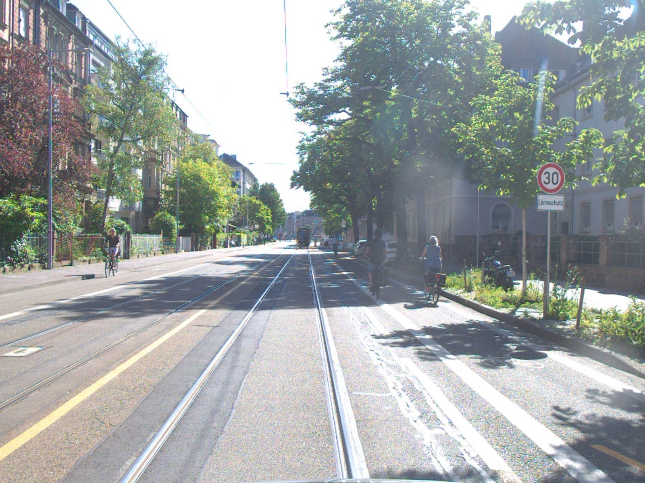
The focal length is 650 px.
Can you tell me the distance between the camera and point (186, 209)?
6471 cm

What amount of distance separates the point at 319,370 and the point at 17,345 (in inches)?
176

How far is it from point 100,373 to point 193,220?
58.7 metres

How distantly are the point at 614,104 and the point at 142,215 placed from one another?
6125cm

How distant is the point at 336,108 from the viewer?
107 feet

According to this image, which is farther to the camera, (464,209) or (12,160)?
(464,209)

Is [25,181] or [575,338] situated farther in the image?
[25,181]

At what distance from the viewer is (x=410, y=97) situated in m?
28.2

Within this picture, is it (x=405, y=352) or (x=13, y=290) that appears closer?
(x=405, y=352)

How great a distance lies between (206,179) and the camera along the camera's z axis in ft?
214

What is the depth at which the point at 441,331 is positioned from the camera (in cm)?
1132

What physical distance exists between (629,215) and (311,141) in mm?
25772

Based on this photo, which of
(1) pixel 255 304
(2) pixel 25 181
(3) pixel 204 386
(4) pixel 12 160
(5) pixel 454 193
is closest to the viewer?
(3) pixel 204 386

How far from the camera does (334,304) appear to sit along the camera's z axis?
15.4 metres

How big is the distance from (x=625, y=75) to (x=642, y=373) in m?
4.57

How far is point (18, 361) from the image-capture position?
7915 millimetres

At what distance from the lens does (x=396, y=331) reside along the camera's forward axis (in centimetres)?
1113

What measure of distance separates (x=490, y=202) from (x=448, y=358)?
111 feet

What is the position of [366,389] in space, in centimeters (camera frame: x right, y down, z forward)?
(46, 148, 681)

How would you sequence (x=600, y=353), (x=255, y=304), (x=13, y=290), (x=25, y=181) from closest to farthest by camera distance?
(x=600, y=353) → (x=255, y=304) → (x=13, y=290) → (x=25, y=181)

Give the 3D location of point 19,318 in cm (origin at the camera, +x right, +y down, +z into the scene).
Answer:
(-564, 136, 1215)

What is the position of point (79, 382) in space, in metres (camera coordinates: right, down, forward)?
(-2.51, 1.39, 6.75)

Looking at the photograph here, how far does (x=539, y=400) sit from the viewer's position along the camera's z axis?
255 inches
